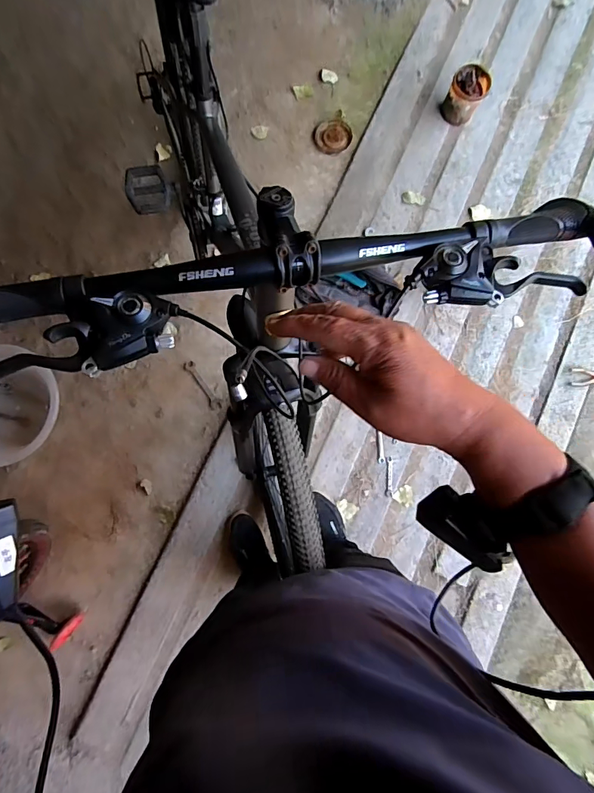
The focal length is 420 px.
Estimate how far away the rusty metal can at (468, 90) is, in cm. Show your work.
Endpoints: (483, 67), (444, 120)
True span ≈ 21.8 cm
Span in pixels = √((483 - 444)² + (120 - 67)²) = 66 px
Distance from the camera = focal length × true span / span in pixels = 420 × 21.8 / 66 = 138.7 cm
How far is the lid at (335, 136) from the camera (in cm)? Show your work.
Endpoints: (312, 136), (353, 136)
True span ≈ 13.9 cm
Span in pixels = 353 - 312 = 41 px
Distance from the camera = focal length × true span / span in pixels = 420 × 13.9 / 41 = 142.4 cm
